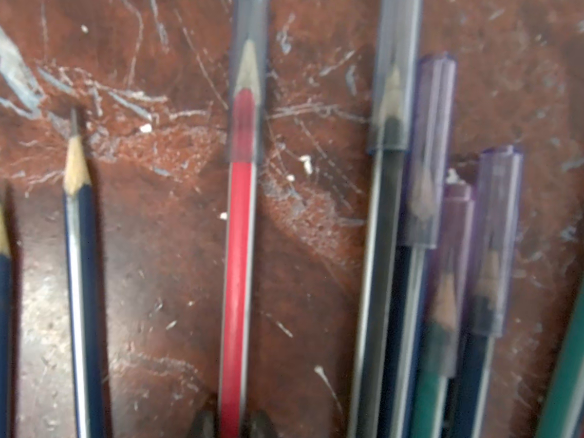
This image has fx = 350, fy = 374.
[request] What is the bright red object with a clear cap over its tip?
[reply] A red pencil
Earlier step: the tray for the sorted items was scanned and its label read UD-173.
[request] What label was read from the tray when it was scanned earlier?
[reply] The tray's label read UD-173.
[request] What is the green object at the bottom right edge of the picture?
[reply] Part of a green pencil
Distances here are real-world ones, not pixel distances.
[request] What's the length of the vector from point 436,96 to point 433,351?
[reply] 6.2 centimetres
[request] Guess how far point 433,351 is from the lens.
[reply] 10.0 centimetres
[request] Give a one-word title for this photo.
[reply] Pencils
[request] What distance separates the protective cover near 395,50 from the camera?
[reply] 9.6 centimetres
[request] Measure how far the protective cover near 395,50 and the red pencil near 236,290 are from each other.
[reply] 7.1 centimetres
